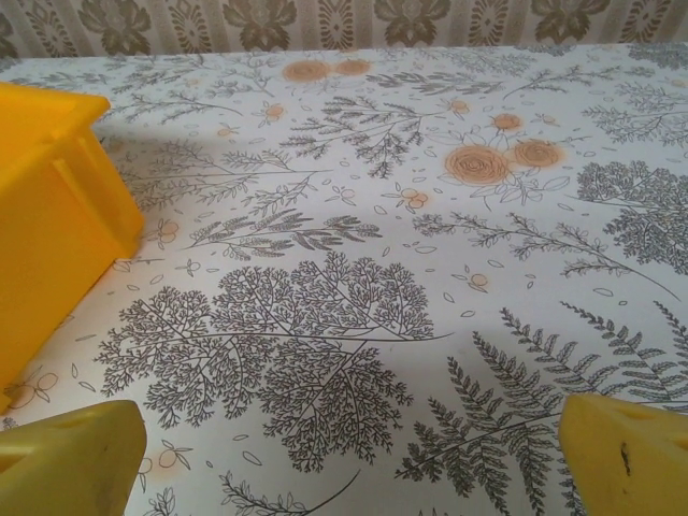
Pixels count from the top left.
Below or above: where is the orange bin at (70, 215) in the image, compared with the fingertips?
above
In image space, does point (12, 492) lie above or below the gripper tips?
below
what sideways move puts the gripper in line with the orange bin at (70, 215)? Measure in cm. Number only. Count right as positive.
-12.5
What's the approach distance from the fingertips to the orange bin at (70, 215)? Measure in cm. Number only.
10.9
